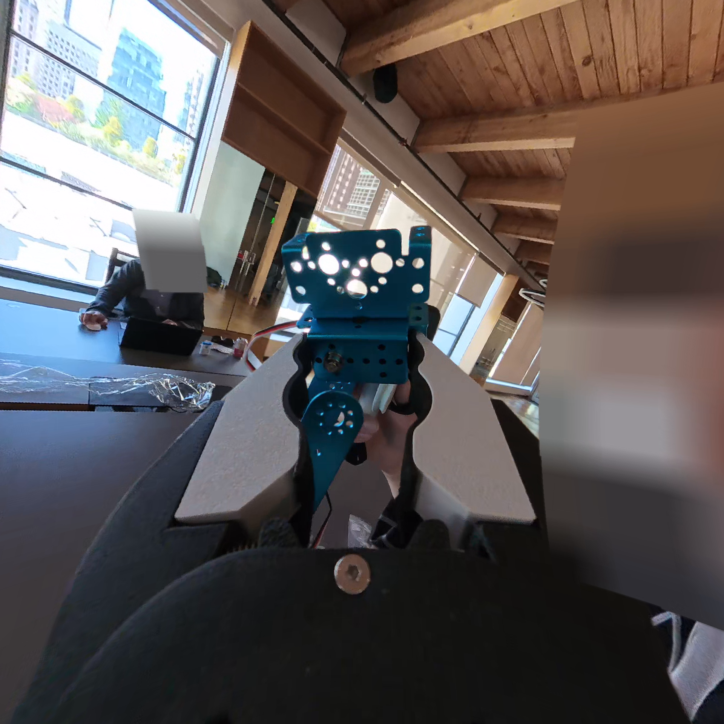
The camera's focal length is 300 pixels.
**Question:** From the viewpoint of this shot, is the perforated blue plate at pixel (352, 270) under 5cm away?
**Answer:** No.

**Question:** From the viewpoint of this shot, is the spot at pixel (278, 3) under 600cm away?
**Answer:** Yes.

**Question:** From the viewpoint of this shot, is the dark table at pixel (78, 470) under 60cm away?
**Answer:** Yes.

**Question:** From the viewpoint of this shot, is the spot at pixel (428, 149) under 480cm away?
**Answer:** Yes.

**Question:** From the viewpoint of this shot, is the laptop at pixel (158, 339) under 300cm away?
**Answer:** Yes.

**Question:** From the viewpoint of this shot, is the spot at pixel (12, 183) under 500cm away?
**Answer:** Yes.

